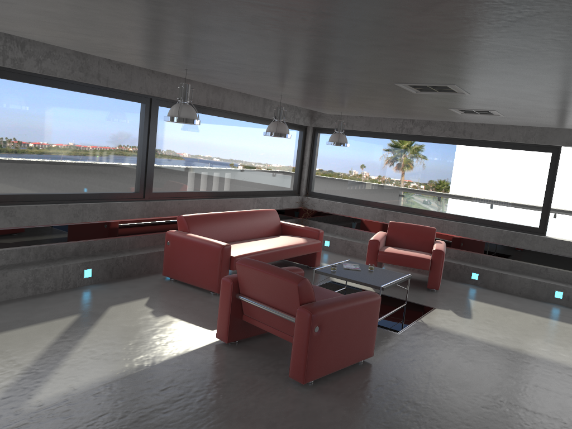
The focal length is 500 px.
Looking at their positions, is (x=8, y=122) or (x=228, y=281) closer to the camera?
(x=228, y=281)

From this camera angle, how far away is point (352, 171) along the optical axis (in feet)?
33.4

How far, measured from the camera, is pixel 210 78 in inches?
227

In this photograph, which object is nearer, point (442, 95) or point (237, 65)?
point (237, 65)

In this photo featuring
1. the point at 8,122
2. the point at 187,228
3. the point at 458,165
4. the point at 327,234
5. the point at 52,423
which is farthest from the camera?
the point at 327,234

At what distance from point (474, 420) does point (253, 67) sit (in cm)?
354

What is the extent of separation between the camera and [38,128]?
578cm

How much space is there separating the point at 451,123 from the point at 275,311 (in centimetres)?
601

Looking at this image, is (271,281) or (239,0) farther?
(271,281)

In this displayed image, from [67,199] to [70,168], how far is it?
0.39 m

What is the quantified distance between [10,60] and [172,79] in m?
2.31

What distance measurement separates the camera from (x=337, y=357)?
4.31 meters

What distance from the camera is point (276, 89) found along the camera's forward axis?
6.09m

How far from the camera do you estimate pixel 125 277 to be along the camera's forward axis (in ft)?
21.7

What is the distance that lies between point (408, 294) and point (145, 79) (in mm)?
4840

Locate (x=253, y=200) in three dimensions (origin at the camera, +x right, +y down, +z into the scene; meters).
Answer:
(-0.61, -0.27, 9.22)

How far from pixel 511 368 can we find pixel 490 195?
14.5 feet

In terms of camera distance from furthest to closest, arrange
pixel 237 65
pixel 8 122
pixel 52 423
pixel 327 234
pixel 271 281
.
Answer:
1. pixel 327 234
2. pixel 8 122
3. pixel 237 65
4. pixel 271 281
5. pixel 52 423

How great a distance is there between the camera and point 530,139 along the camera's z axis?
322 inches

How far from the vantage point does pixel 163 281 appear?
262 inches

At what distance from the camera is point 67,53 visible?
18.9 feet

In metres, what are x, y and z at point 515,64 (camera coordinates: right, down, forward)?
(1.52, -1.00, 3.29)

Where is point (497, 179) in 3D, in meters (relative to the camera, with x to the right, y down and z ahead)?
(3.70, -0.61, 8.67)
